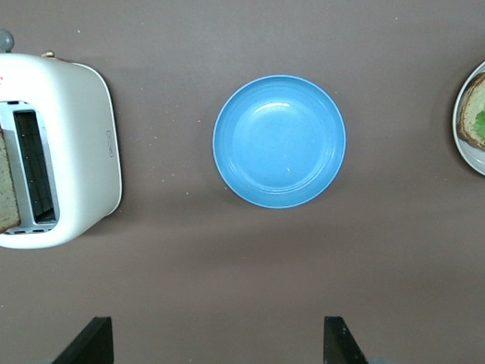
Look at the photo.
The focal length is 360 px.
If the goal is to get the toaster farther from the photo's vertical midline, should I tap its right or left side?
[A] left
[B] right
[B] right
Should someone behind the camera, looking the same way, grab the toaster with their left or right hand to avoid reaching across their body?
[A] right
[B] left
[B] left
